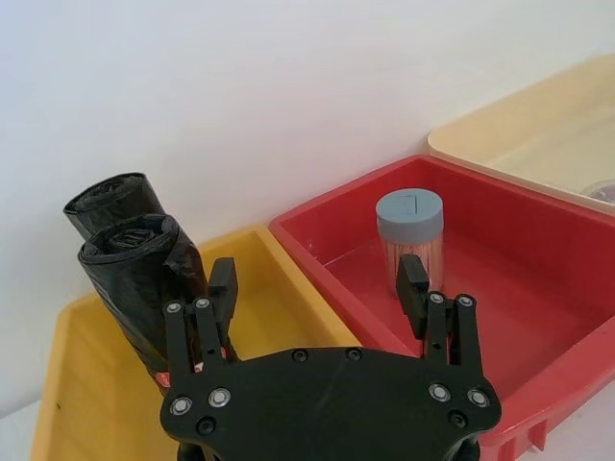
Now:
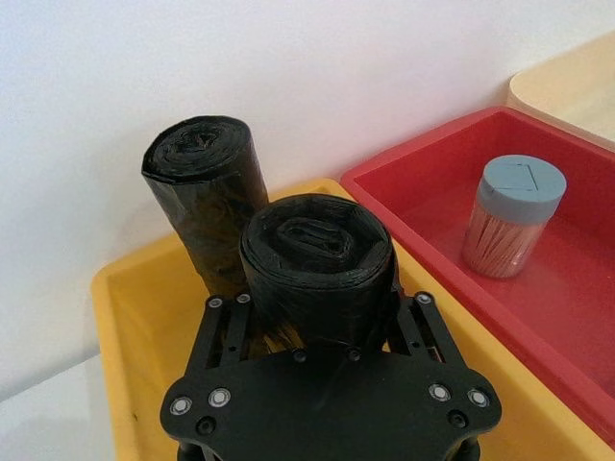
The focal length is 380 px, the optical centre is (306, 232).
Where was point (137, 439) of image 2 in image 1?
[57, 422]
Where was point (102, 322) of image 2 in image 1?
[57, 341]
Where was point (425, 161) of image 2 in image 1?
[351, 206]
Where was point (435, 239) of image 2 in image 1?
[366, 272]
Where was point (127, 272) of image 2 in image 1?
[88, 305]
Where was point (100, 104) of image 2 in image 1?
[59, 174]
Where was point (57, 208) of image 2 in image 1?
[30, 253]
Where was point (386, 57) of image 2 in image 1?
[295, 124]
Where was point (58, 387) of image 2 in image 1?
[30, 412]
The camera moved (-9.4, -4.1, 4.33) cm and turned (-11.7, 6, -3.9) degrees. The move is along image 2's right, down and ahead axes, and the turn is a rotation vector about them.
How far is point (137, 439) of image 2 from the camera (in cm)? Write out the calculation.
Match in image 1: (57, 422)
Lens distortion: small
With the camera's turn undone = (57, 422) rotated by (11.7, -6, 3.9) degrees = (8, 325)
Shift in x = 8 − 137 = -129 px
Pixels from centre = 8 − 306 = -298 px
Depth = (focal length × move right − pixels from centre × move ahead) / shift = (380 × (-9.4) − (-298) × 4.33) / (-129) = (-3572 − (-1290.34)) / (-129) = -2281.66 / (-129) = 17.7 cm
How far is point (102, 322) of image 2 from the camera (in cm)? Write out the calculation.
Match in image 1: (57, 341)
Lens distortion: small
With the camera's turn undone = (57, 341) rotated by (11.7, -6, 3.9) degrees = (1, 247)
Shift in x = 1 − 102 = -101 px
Pixels from centre = 1 − 306 = -305 px
Depth = (focal length × move right − pixels from centre × move ahead) / shift = (380 × (-9.4) − (-305) × 4.33) / (-101) = (-3572 − (-1320.65)) / (-101) = -2251.35 / (-101) = 22.3 cm
